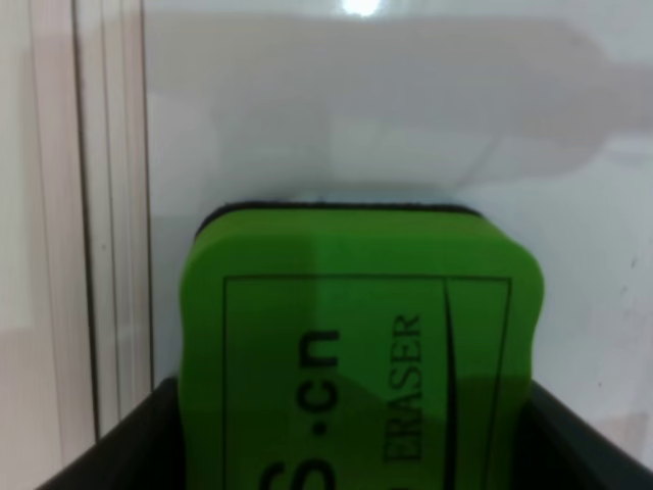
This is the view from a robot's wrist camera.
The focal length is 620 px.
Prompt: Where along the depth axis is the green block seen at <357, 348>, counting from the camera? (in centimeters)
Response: 9.5 centimeters

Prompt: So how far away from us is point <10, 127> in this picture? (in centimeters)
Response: 10.9 centimeters

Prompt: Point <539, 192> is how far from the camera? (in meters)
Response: 0.125 meters

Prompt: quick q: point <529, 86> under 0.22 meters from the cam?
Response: yep

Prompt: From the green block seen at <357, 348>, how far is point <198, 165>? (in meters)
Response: 0.046 meters

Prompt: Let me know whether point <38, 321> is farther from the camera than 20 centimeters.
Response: nope

